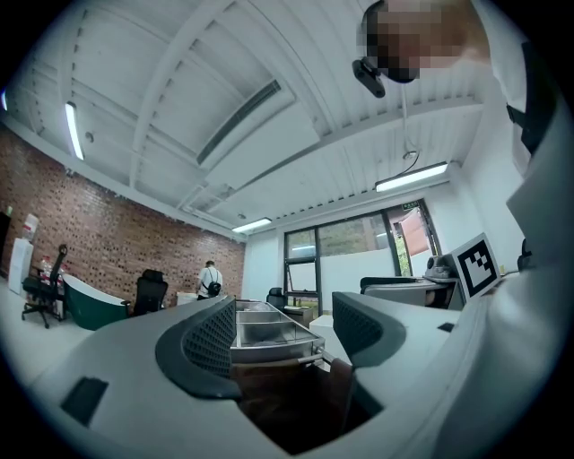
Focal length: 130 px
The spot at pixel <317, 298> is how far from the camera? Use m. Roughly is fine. ~2.8 metres.
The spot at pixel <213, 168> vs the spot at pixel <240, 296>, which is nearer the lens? The spot at pixel <213, 168>.
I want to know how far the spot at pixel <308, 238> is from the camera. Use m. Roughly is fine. ~3.5 metres.
